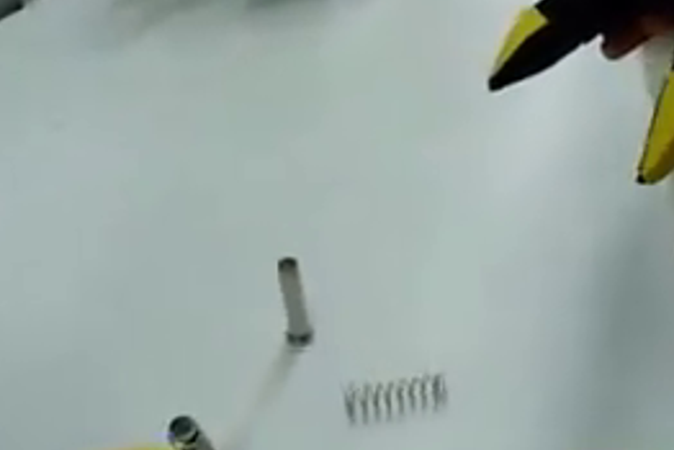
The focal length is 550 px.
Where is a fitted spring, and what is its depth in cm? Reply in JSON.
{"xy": [405, 397], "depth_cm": 27.4}
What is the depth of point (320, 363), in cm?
29.1
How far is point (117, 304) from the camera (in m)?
0.32
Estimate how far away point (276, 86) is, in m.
0.55
